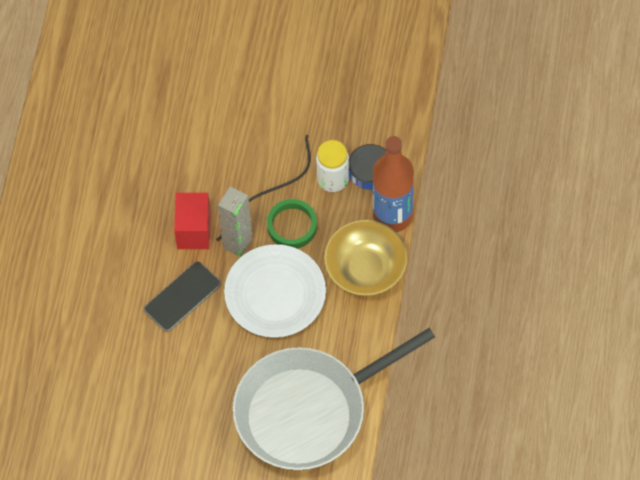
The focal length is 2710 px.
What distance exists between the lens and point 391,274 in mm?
5124

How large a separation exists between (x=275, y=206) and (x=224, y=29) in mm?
415

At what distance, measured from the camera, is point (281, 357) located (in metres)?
5.033

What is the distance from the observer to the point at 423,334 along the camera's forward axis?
500.5cm

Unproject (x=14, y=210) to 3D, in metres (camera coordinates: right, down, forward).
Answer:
(-0.587, -0.057, 5.209)

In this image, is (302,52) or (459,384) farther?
(459,384)

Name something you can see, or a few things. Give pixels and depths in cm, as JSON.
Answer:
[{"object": "jar", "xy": [332, 166], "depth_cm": 511.2}, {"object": "bowl", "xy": [365, 257], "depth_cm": 514.9}]

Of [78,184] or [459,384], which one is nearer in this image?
[78,184]

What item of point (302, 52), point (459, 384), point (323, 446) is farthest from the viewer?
point (459, 384)

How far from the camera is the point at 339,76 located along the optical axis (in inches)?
209.40

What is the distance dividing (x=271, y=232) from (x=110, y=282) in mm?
320

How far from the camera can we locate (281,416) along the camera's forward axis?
16.455 ft

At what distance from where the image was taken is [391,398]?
5999mm

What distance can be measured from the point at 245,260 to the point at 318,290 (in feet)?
0.497

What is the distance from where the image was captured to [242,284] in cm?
512.5

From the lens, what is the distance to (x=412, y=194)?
16.675ft

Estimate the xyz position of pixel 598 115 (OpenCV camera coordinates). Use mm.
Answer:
(646, -289, 6287)

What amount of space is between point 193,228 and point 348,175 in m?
0.327
